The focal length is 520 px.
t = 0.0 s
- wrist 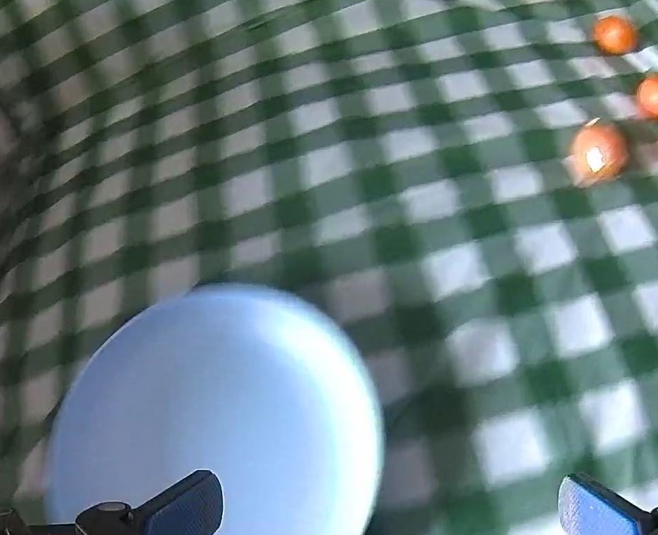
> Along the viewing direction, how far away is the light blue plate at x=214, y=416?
28.1 cm
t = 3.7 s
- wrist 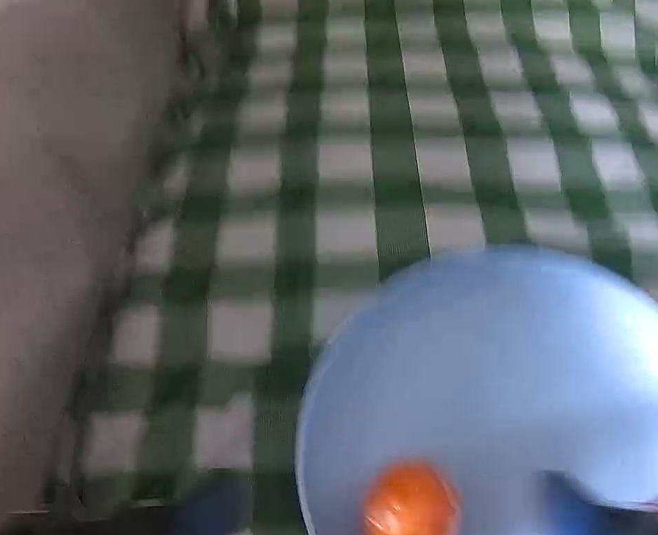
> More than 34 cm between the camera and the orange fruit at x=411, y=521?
No
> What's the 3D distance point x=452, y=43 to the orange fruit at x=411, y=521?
37.5 cm
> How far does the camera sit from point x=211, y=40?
39.4 cm
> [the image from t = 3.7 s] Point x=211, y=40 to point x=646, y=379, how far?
39.3 cm
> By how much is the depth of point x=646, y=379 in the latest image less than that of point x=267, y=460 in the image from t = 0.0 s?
4.7 cm
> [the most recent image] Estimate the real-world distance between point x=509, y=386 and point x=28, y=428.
20.9 cm
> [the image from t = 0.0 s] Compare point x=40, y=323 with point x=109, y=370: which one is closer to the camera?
Point x=109, y=370
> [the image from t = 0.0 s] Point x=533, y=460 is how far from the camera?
23.3 cm
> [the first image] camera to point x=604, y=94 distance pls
36.5 cm
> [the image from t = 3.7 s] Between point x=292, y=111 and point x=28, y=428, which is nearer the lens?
Point x=28, y=428
